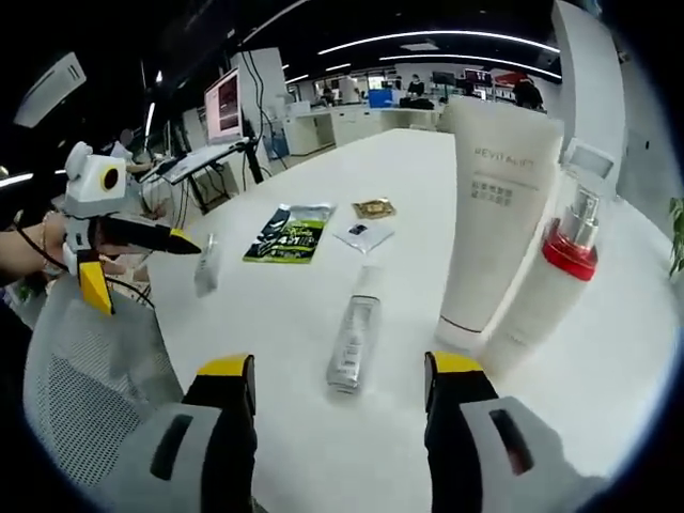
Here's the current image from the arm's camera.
Query: Need to know how much deeper the point at (176,200) is than the point at (271,235). (in cm) Just the number.
Result: 101.2
Query: Please tell me the depth of the point at (456,90) as seen from the camera. (in cm) Just the number.
Result: 353.6
Query: distance from camera to the point at (359,189) in cm? Just the number.
Result: 44.6
Query: What's the distance from my viewpoint to the point at (174,364) in cm? Just the number.
Result: 19.2
Query: How far away does the point at (466,257) sit from the point where this was shot in cm? Just the number.
Result: 12.1
